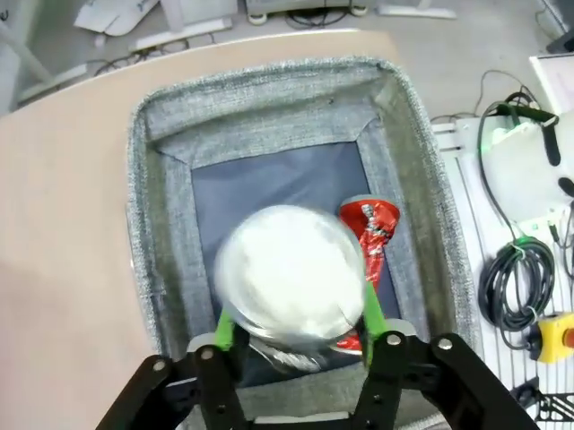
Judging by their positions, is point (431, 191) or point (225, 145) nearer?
point (431, 191)

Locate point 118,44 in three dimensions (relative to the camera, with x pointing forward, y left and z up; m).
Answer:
(1.218, 0.782, 0.818)

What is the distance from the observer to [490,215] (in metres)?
0.438

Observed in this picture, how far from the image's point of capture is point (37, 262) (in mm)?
270

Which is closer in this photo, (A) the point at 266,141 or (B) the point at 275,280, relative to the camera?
(B) the point at 275,280

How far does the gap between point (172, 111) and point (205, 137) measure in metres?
0.045

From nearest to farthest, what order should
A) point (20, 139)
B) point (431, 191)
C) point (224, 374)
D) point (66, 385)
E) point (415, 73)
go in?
1. point (224, 374)
2. point (431, 191)
3. point (66, 385)
4. point (20, 139)
5. point (415, 73)

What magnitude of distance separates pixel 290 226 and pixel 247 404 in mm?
209

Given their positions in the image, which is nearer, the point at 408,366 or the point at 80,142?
the point at 408,366

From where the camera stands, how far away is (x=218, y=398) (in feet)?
0.270

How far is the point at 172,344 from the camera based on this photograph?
214 millimetres

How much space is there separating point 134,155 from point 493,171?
1.545ft

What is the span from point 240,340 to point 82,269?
242mm

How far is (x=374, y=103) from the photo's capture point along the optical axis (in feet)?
0.912

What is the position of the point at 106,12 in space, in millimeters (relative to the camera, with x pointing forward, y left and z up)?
(1196, 892, 1023)

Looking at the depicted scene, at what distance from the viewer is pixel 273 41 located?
32.6 cm

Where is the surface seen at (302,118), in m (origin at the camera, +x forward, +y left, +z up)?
(0.283, -0.014, 0.091)

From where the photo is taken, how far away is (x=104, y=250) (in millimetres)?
277

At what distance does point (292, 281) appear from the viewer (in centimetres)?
10.8

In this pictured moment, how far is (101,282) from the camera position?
0.272 meters

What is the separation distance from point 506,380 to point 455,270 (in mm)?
385

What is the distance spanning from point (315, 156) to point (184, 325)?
18.8 centimetres

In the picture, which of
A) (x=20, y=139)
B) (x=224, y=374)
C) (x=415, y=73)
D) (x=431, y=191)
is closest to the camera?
(x=224, y=374)
